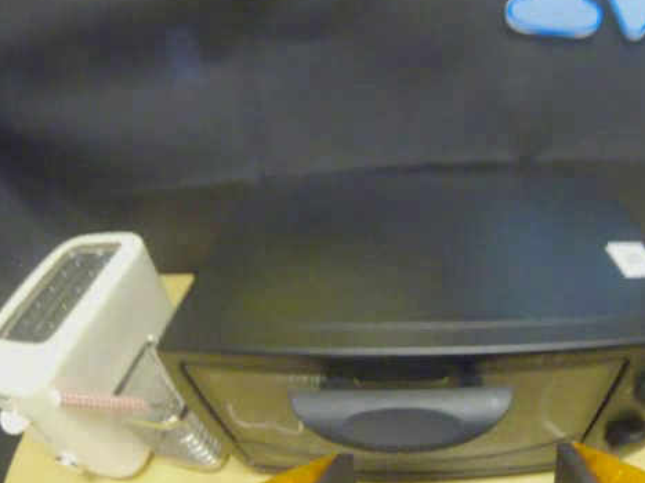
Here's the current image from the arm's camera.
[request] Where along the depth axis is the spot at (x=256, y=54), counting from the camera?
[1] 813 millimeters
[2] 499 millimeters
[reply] [2]
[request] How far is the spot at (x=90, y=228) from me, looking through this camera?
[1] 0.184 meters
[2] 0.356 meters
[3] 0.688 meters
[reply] [3]
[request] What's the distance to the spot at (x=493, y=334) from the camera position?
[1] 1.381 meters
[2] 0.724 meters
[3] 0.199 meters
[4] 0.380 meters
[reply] [3]
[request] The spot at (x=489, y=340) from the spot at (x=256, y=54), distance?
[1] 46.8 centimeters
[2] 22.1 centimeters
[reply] [1]
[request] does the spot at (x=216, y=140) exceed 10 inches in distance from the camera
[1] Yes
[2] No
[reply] [1]
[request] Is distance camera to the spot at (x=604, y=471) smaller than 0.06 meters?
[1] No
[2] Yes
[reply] [1]
